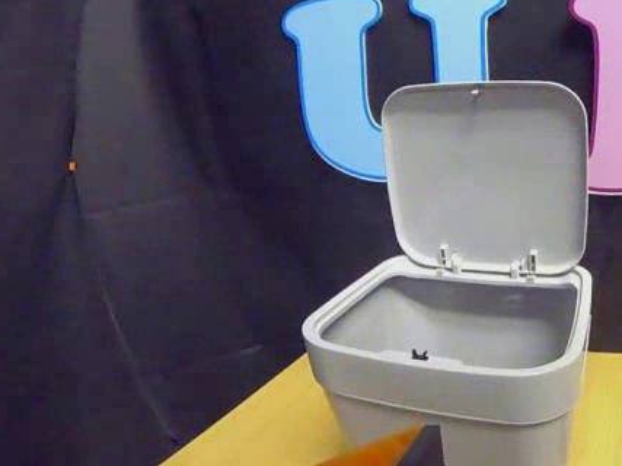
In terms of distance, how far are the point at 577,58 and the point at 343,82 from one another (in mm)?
326

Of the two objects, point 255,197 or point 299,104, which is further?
point 255,197

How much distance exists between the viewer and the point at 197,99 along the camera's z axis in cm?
81.9

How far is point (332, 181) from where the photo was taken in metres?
0.729

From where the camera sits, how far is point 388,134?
434mm

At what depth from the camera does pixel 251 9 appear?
0.693m

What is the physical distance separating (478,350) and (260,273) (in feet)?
1.708

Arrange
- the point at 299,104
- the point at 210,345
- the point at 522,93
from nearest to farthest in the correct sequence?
the point at 522,93 < the point at 299,104 < the point at 210,345

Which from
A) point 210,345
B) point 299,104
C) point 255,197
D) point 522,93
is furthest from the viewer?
point 210,345

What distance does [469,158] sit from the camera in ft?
1.310

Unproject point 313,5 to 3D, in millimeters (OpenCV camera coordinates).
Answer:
(-31, -369, 625)

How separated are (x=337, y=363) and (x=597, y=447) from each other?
40.3cm

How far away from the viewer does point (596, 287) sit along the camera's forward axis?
1.918 feet

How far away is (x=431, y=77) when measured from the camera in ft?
1.883

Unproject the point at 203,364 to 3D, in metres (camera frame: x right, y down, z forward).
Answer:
(-0.263, 0.311, 0.982)

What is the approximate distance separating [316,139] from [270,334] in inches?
19.32

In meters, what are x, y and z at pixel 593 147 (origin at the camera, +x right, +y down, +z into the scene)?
(0.345, -0.125, 0.493)

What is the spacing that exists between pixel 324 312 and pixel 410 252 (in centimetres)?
14.6

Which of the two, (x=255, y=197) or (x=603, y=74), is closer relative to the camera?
(x=603, y=74)

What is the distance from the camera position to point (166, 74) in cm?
83.2

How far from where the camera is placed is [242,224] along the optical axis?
0.884 meters

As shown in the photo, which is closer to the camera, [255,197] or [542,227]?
[542,227]

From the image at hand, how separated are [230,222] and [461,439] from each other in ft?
2.240
